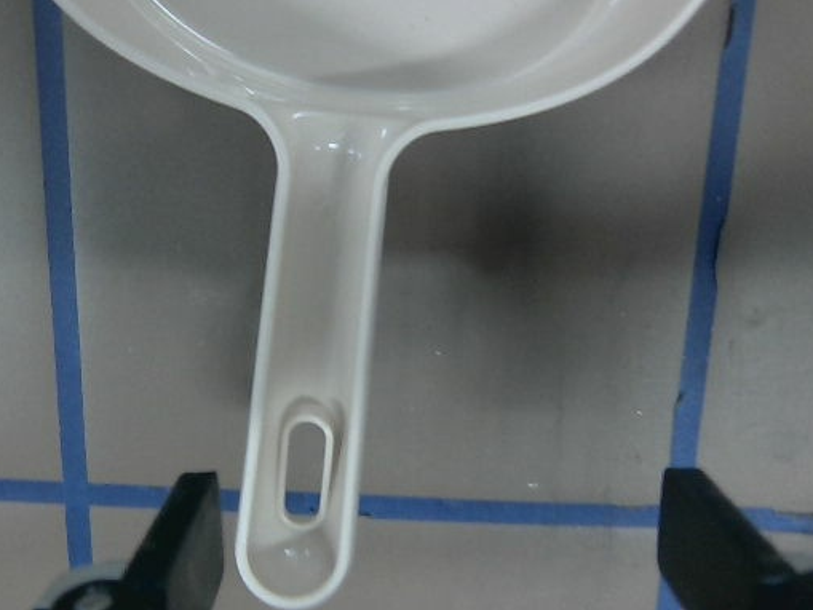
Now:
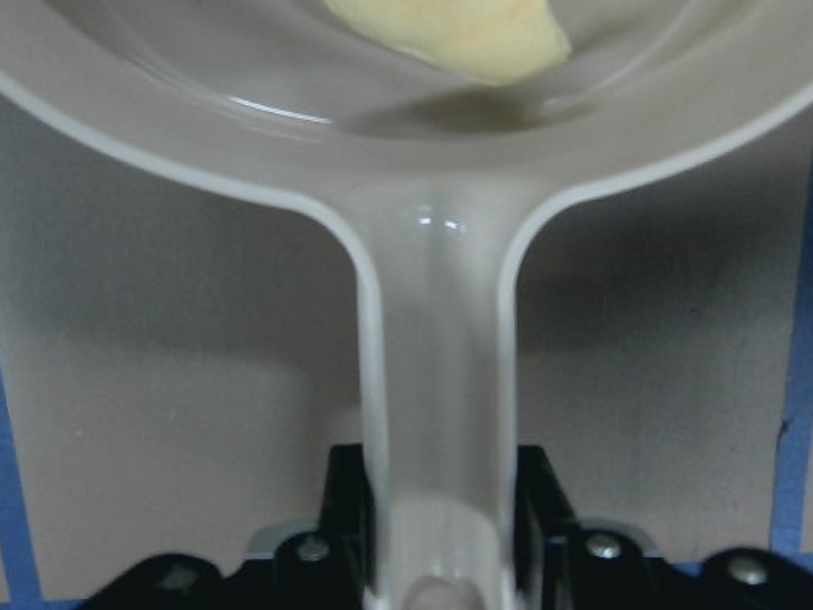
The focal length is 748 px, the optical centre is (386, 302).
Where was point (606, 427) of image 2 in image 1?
[536, 383]
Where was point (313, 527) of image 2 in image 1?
on the gripper
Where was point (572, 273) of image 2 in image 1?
[515, 258]
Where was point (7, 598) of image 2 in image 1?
[60, 478]
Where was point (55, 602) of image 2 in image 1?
[96, 485]
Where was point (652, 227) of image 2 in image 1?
[578, 227]
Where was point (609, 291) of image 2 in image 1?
[543, 274]
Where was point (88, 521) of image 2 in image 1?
[128, 421]
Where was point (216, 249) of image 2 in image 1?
[246, 217]
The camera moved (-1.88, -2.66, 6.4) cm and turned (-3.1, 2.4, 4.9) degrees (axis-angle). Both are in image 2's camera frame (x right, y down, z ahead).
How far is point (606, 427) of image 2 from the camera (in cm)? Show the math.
Match in image 1: (536, 383)
Lens distortion: small
Without the rotation = (536, 383) rotated by (3.1, -2.4, -4.9) degrees = (508, 330)
Parallax in x = 508 - 606 = -98 px
Pixels from centre = 508 - 386 = 122 px
Depth = (focal length × move right - pixels from centre × move ahead) / parallax = (748 × (-1.88) - 122 × 6.4) / (-98) = (-1406.24 - 780.8) / (-98) = -2187.04 / (-98) = 22.3 cm
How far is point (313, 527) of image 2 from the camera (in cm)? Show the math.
Match in image 1: it moves with the camera, so can't triangulate
Estimated depth ≈ 12.0 cm
